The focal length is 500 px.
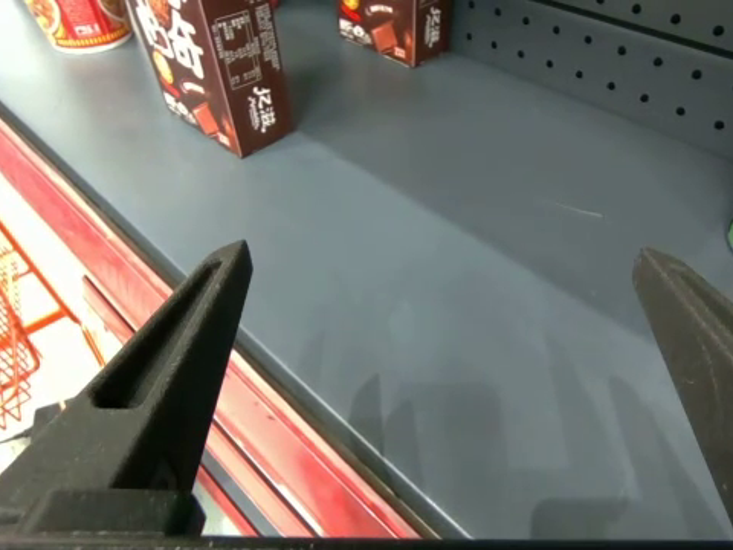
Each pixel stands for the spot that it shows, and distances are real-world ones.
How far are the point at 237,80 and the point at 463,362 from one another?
0.733 ft

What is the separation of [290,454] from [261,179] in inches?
7.06

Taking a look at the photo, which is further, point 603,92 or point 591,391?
point 603,92

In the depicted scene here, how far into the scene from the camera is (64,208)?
0.329 metres

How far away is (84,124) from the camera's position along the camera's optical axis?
0.390 m

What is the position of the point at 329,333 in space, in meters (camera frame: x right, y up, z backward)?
(-0.018, -0.029, -0.249)

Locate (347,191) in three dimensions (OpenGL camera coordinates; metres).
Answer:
(-0.011, 0.052, -0.319)

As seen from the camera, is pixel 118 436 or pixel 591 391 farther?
pixel 591 391

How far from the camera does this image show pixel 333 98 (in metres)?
0.394

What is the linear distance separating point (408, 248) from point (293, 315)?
0.074 m

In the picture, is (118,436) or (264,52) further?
(264,52)

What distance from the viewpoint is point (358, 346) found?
0.797 feet

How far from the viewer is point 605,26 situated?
13.23 inches

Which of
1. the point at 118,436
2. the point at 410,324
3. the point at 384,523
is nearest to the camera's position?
the point at 118,436

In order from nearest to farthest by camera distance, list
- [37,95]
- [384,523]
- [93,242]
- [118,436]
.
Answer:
[118,436] → [384,523] → [93,242] → [37,95]

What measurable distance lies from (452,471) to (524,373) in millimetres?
57

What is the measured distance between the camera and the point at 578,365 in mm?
226

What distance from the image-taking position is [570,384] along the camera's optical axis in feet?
0.723

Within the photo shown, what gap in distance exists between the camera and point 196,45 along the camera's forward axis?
30.4cm

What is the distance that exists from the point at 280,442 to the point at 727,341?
0.192m

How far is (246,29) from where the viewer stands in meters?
0.308

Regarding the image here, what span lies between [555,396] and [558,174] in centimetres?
16.0

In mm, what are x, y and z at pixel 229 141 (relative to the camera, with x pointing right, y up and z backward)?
(-91, 90, -348)
